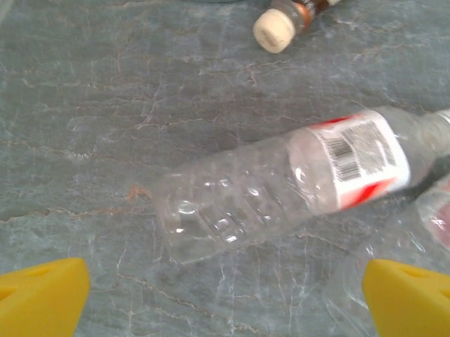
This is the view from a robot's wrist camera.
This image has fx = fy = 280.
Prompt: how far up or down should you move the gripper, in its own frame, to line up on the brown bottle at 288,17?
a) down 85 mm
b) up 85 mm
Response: b) up 85 mm

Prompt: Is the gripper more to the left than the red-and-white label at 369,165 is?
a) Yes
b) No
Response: a) Yes

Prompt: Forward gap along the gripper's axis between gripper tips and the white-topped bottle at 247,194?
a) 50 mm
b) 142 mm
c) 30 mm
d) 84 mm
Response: d) 84 mm

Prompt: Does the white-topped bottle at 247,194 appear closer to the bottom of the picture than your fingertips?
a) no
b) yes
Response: a) no

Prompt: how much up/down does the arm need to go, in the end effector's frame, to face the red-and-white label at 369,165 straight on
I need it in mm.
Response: Up 2 mm.

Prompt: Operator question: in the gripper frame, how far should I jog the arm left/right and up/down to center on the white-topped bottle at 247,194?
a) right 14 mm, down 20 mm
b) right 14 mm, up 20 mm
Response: a) right 14 mm, down 20 mm

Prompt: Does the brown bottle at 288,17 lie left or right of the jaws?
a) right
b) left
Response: a) right

